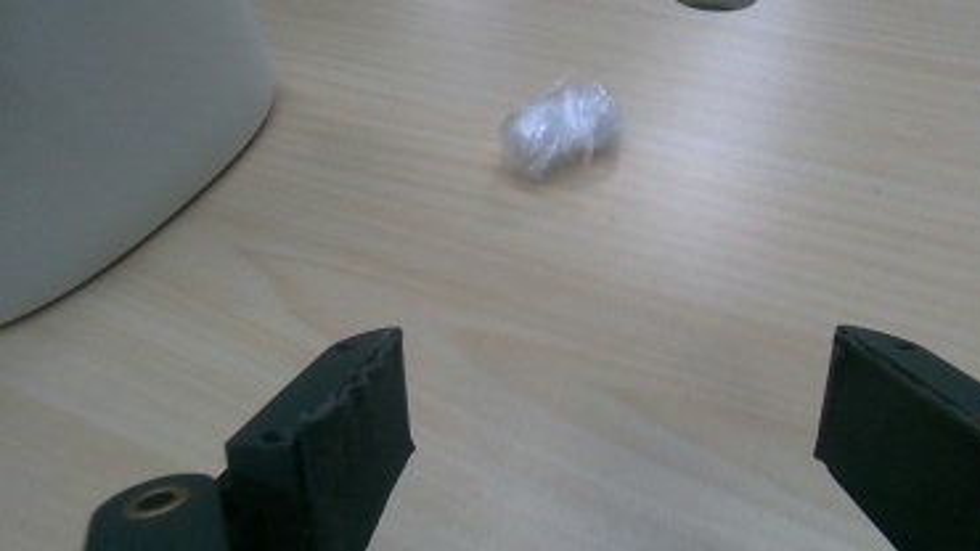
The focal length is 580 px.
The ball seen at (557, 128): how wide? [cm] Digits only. 3.0
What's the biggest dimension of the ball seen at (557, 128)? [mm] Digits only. 52
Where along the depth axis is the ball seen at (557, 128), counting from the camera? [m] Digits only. 0.221
